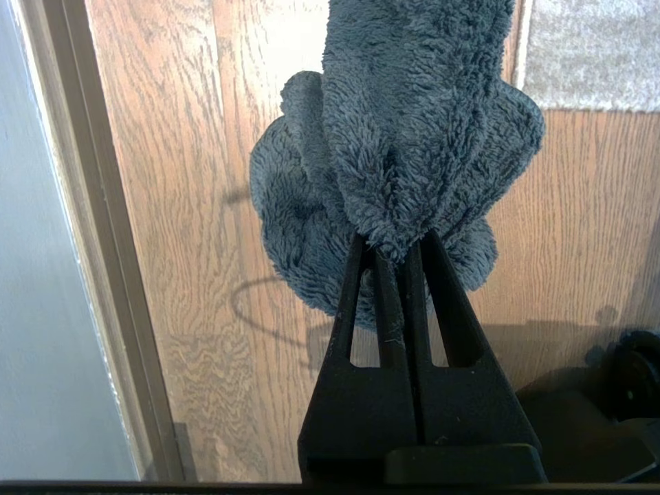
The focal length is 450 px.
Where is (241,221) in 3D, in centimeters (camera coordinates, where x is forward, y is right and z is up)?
(50.2, -9.7, 2.8)

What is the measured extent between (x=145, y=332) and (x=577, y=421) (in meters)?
0.50

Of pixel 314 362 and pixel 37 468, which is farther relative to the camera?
pixel 314 362

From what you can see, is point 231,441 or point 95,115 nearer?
point 95,115

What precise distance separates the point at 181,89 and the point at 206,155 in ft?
0.22

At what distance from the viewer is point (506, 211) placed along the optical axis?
0.48m

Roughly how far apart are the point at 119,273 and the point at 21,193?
0.14 m

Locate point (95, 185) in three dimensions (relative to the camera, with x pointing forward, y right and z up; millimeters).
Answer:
(446, -226, 59)

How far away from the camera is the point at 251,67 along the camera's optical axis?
43.8cm

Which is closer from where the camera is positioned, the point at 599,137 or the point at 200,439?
the point at 599,137

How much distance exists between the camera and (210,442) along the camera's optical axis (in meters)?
0.64

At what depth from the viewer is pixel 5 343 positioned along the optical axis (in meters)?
0.36

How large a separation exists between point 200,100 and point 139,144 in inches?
3.18

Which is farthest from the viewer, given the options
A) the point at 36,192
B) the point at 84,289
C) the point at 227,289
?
the point at 227,289

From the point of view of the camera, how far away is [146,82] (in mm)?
449

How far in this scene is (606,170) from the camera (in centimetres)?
45.1

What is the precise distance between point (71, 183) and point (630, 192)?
1.830 feet

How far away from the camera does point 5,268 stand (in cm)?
35.9

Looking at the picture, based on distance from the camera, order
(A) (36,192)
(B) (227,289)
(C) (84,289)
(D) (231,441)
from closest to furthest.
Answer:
1. (A) (36,192)
2. (C) (84,289)
3. (B) (227,289)
4. (D) (231,441)

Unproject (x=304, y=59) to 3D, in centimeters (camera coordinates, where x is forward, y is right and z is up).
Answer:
(43.2, -2.3, 18.0)

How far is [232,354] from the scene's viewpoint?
1.887ft

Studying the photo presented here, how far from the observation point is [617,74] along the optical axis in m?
0.41

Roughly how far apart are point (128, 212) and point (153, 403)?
0.24 meters
